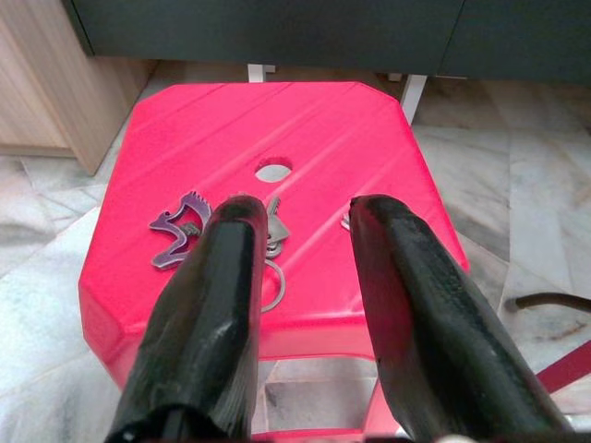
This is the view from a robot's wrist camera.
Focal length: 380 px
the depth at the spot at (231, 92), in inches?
14.5 inches

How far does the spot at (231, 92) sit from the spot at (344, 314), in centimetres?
24.9 centimetres

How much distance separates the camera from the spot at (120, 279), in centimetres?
24.5 centimetres

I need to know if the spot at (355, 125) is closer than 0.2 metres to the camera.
no

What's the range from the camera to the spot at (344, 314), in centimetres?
22.7 centimetres

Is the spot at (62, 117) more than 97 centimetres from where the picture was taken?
no

